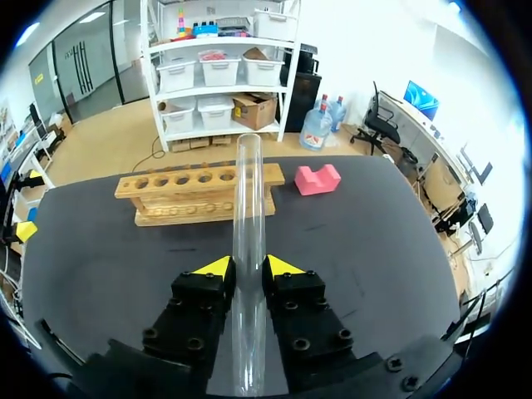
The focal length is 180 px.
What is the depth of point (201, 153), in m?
1.54
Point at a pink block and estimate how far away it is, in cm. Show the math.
Location: (317, 179)
Edge pixels: (316, 170), (318, 194)
Apparent size = √((318 − 316)² + (194 − 170)²) = 24 px
True size ≈ 4.8 cm
Depth = focal length × true size ÷ apparent size = 180 × 4.8 ÷ 24 = 36.0 cm
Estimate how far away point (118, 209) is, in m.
0.26
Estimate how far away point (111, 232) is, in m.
0.23
